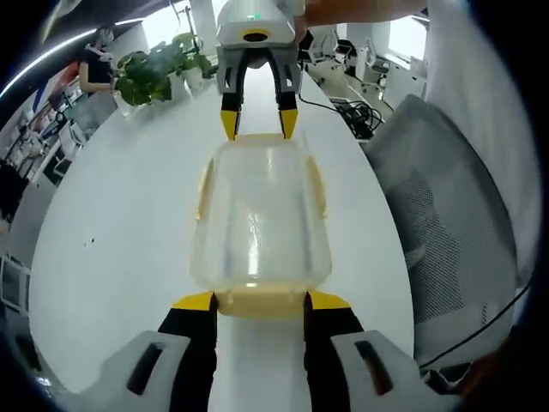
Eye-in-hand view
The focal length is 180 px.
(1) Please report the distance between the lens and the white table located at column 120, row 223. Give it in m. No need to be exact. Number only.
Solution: 0.27
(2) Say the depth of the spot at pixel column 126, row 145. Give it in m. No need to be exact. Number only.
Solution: 0.43
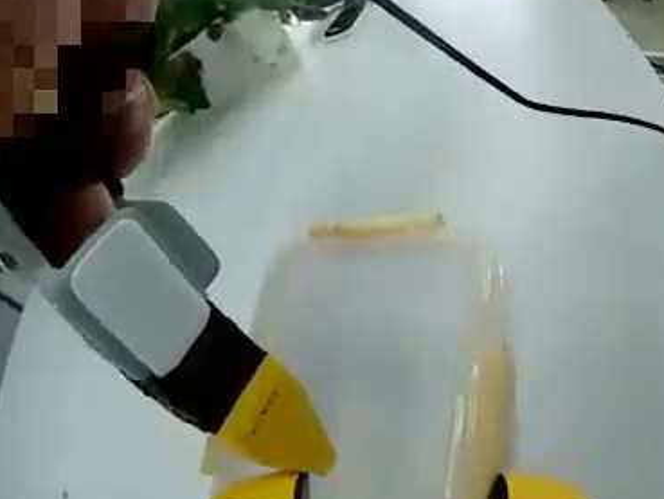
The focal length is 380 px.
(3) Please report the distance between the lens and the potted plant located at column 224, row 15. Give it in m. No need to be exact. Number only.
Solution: 0.45
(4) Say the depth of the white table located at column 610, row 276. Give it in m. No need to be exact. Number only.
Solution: 0.17
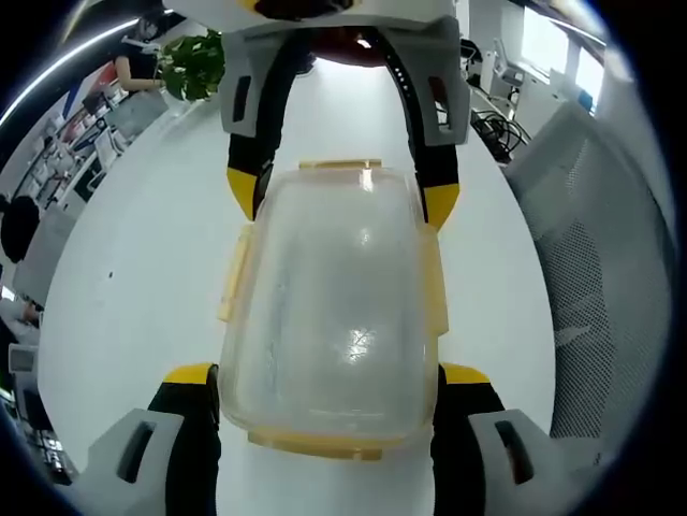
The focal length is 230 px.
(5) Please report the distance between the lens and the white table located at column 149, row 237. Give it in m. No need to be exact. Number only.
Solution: 0.26
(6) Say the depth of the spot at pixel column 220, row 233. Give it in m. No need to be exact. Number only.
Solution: 0.23
